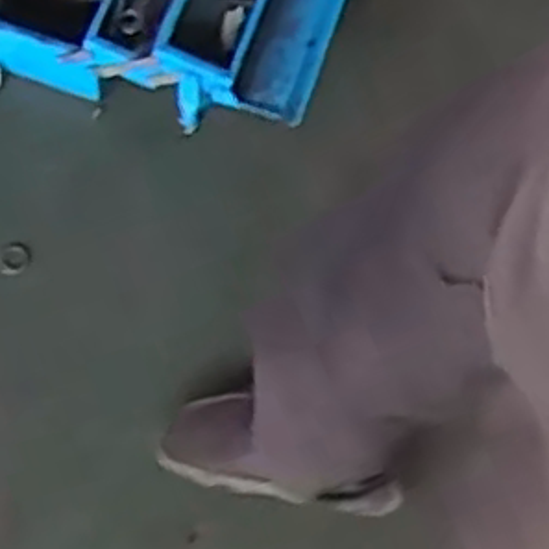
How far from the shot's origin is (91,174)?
1.285m

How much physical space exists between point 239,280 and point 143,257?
0.388 ft

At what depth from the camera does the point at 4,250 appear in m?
1.252

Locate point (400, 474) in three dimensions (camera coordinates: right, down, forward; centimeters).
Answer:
(12.7, 20.4, 114.4)

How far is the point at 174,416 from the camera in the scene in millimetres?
1212

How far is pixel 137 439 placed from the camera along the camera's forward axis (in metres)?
1.204

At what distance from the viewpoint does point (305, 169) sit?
4.247 ft

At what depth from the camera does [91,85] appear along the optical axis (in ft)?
4.172

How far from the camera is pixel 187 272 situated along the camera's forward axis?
4.259 ft

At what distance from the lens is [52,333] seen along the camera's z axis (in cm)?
128.0

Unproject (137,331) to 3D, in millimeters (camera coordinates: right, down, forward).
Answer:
(-165, 69, 1294)

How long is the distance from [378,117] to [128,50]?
311mm

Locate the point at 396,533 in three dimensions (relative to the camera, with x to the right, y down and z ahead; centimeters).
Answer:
(12.6, 27.1, 117.3)

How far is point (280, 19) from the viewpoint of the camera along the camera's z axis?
4.093ft
